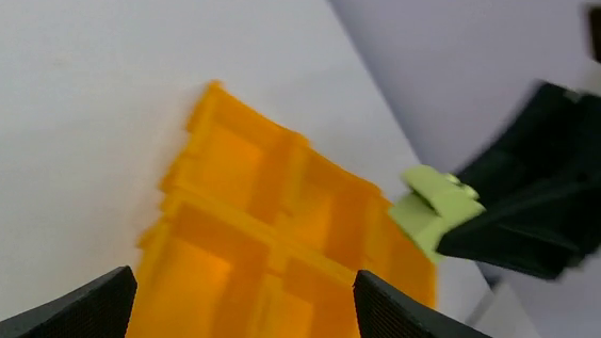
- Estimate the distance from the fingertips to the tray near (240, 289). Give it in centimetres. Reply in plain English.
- Measured from the fingertips, the tray is 28.0 cm away.
